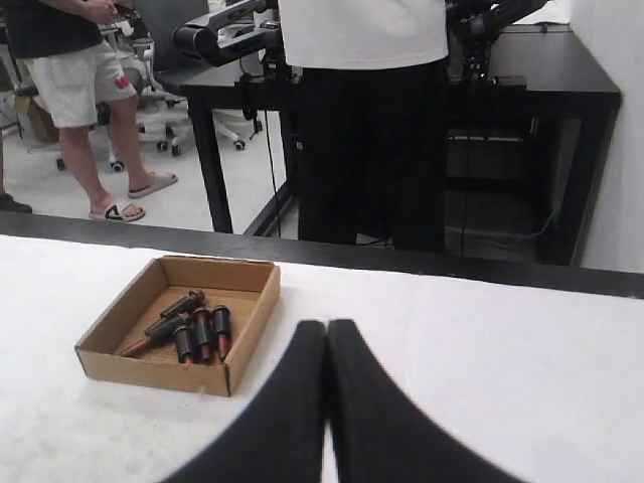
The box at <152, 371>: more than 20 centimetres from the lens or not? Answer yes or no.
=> Yes.
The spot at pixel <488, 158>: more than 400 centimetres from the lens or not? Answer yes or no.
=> No.
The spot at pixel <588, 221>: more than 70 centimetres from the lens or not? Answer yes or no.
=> Yes.
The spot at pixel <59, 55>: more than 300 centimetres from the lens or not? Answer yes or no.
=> No.
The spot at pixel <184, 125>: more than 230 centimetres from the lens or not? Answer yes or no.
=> Yes.
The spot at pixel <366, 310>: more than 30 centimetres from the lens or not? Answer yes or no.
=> Yes.
